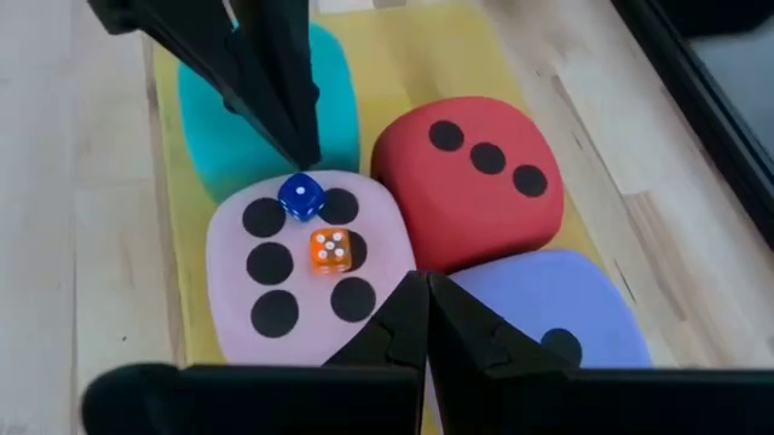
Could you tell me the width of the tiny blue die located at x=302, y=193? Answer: roughly 1.7 centimetres
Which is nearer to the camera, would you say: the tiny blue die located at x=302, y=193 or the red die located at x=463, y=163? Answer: the tiny blue die
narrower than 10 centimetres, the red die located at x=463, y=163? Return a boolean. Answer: true
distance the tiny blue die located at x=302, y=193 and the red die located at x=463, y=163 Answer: roughly 7.4 centimetres
